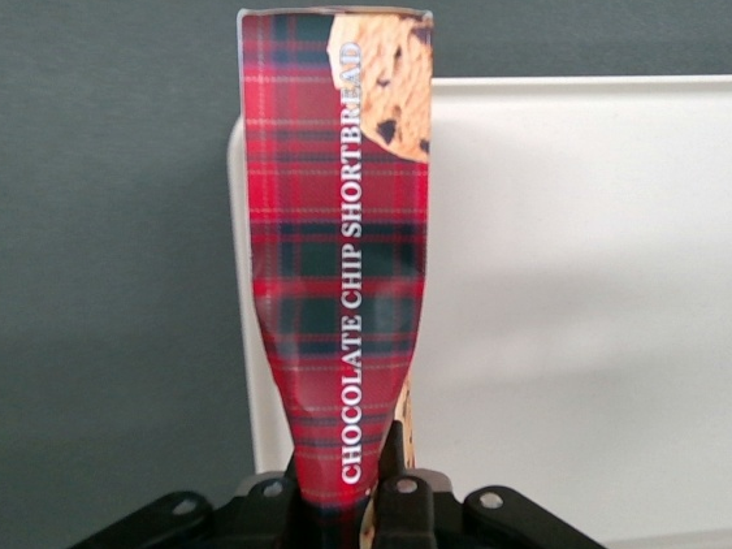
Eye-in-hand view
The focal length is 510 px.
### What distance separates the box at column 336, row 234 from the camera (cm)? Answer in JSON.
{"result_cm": 11.3}

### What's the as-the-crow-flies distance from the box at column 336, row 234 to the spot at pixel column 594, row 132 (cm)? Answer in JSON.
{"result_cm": 18.4}

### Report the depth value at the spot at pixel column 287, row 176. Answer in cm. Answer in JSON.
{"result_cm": 11.1}

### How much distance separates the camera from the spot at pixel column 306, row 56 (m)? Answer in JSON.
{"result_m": 0.107}

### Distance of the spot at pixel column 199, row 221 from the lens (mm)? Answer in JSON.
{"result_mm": 237}

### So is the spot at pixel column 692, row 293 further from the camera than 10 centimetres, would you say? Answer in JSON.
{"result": true}

